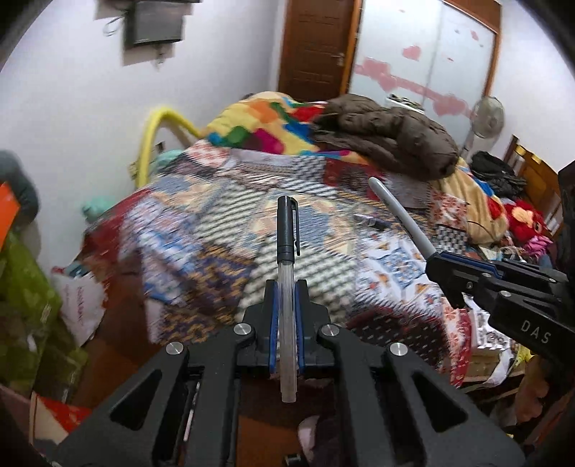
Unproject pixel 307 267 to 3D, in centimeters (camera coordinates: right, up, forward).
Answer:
(3.7, -6.7, 41.1)

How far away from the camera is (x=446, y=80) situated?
1.385 m

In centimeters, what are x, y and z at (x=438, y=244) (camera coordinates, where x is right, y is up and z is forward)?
(44.1, -3.9, 54.0)

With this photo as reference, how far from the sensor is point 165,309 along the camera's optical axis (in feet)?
1.213

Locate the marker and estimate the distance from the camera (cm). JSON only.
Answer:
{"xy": [399, 215], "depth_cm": 16.1}

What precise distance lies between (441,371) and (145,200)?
780 mm

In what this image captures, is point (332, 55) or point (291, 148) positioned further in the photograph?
point (332, 55)

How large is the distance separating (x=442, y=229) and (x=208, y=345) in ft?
2.273

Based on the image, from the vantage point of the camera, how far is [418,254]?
458 millimetres

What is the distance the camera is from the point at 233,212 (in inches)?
19.95

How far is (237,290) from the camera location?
38.0 cm

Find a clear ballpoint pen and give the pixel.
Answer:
(286,265)

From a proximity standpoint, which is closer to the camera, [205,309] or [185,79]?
[205,309]

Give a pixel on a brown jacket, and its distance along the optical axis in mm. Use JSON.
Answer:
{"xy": [388, 136], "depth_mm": 602}

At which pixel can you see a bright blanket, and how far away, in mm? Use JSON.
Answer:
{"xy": [259, 121], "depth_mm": 791}

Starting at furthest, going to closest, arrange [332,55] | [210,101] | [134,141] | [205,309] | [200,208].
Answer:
[332,55] > [210,101] > [134,141] > [200,208] > [205,309]

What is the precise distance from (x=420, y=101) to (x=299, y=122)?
5.621ft

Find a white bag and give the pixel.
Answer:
[81, 305]

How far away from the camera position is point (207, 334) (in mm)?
402

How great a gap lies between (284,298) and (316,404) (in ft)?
2.377

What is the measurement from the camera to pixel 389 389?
52 millimetres

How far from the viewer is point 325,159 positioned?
0.674 meters
